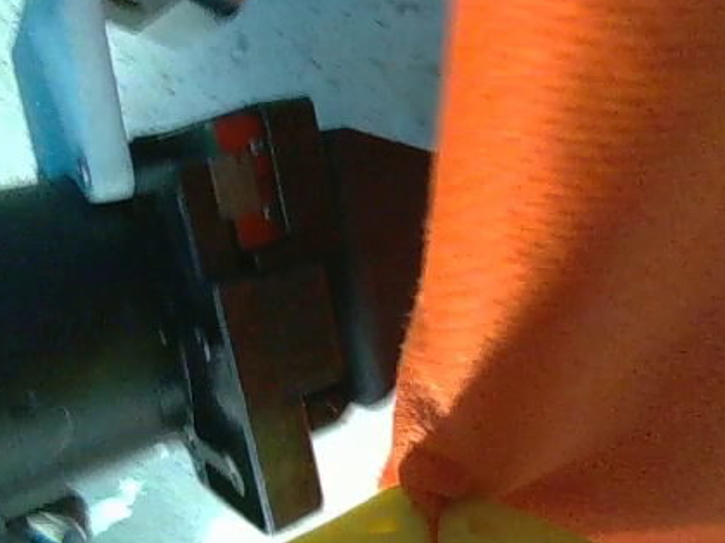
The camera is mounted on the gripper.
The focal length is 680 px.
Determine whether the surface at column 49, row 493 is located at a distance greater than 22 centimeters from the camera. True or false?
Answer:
false
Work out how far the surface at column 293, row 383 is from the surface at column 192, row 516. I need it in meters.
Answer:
About 0.256 meters.
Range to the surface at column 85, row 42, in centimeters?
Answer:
The camera is 10.9 centimeters from the surface at column 85, row 42.
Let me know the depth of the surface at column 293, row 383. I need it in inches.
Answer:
About 4.1 inches from the camera.
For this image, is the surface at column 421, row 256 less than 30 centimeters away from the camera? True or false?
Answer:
true
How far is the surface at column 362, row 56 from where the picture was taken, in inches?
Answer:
Its depth is about 7.8 inches.
